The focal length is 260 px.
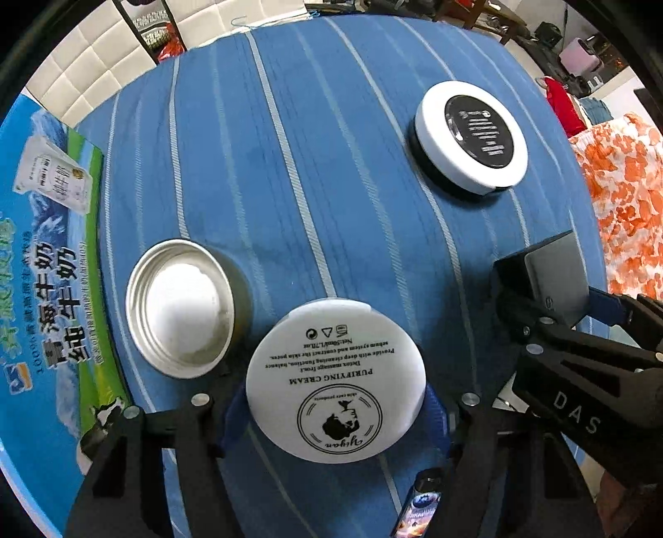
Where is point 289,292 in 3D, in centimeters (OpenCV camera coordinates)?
(-2.5, 0.6, 14.2)

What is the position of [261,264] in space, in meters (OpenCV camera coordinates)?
(-0.042, -0.010, 0.142)

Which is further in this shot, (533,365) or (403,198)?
(403,198)

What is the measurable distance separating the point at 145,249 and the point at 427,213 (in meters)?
0.189

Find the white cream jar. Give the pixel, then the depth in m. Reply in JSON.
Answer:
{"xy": [336, 387], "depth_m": 0.086}

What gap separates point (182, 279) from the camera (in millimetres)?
132

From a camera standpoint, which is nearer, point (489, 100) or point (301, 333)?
point (301, 333)

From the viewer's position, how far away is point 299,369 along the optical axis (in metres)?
0.086

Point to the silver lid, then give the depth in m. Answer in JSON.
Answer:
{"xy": [180, 313], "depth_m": 0.134}

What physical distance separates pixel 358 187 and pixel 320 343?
9.9 cm

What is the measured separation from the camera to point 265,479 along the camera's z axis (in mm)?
138

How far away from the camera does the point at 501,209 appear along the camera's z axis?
0.148 m

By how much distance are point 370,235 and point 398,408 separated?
0.313 feet

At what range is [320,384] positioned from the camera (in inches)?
3.38

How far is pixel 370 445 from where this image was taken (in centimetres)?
8.4

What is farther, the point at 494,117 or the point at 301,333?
the point at 494,117

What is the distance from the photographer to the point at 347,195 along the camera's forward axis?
145 millimetres

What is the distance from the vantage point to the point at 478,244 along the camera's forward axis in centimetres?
14.7

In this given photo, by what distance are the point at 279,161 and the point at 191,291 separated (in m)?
0.096
